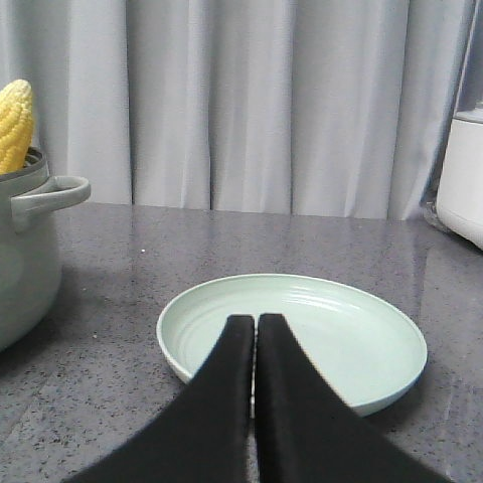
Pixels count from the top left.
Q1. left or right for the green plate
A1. right

